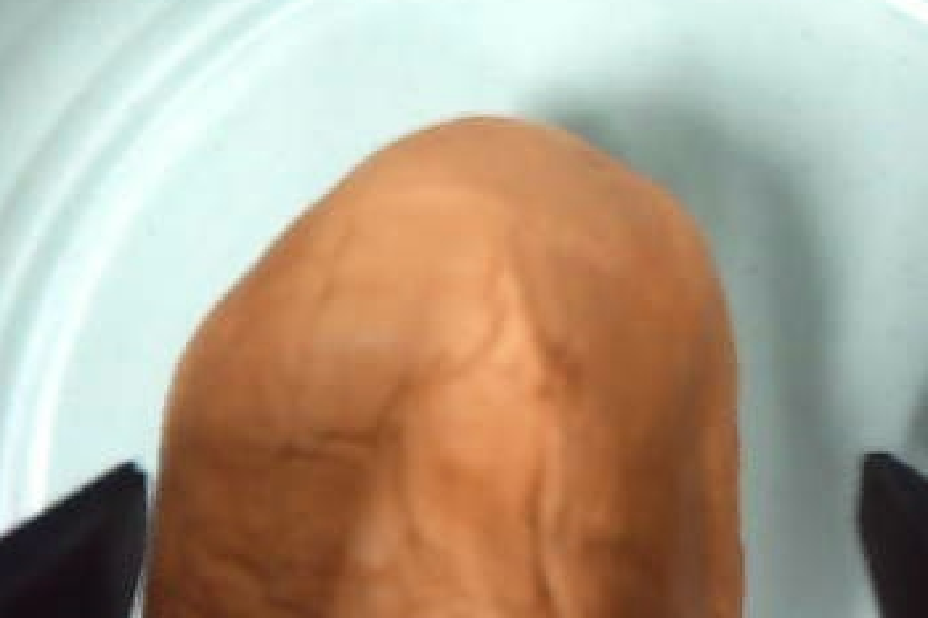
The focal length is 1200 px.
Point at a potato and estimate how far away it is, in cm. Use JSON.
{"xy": [444, 579], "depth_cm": 8.5}
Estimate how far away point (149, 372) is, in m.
0.16
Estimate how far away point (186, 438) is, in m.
0.10
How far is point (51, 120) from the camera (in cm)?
16.1
